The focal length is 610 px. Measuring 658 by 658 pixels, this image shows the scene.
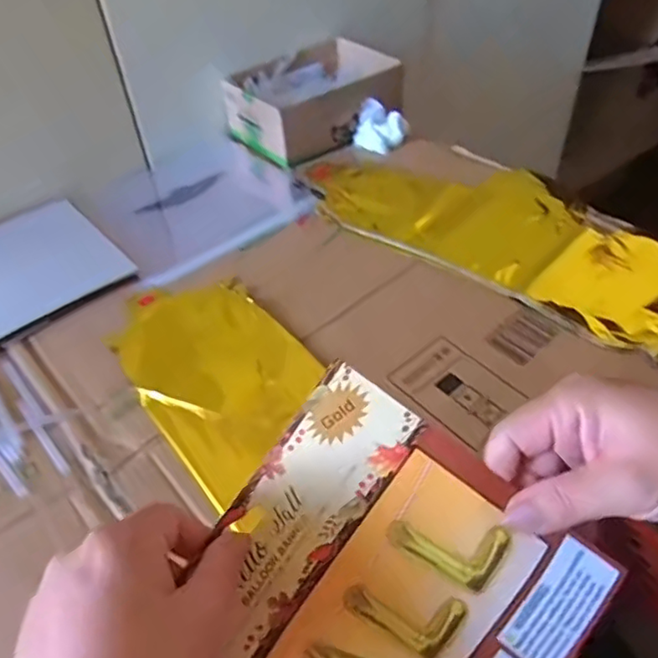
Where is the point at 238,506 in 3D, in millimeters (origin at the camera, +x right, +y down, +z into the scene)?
(-44, 86, 294)

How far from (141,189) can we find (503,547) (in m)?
0.624

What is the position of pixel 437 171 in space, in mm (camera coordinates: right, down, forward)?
(125, -183, 700)

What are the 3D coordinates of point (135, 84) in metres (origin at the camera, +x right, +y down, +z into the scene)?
(-0.225, -0.284, 0.703)

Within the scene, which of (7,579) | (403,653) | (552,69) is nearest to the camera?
(403,653)

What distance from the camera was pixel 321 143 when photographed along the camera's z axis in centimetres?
71.5

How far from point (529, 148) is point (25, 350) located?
1274 millimetres

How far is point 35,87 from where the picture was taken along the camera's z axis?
692mm

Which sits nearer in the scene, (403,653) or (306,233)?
(403,653)

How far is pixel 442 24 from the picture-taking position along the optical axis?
1323 mm

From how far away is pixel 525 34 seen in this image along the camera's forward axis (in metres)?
1.275

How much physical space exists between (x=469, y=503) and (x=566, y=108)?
1304 mm

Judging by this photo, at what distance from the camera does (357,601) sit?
28.6cm

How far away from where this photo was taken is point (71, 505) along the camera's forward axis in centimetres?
41.1

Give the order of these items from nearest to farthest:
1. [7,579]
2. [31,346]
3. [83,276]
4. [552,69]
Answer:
1. [7,579]
2. [31,346]
3. [83,276]
4. [552,69]

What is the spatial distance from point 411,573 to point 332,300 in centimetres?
29.5

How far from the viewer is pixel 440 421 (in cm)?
44.6

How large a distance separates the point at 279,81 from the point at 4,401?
0.495 meters

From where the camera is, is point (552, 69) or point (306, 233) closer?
point (306, 233)

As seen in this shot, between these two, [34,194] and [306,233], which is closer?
[306,233]

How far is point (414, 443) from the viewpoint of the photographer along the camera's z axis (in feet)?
0.928

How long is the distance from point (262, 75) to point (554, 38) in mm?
804

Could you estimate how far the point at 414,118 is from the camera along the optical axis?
1.477 m
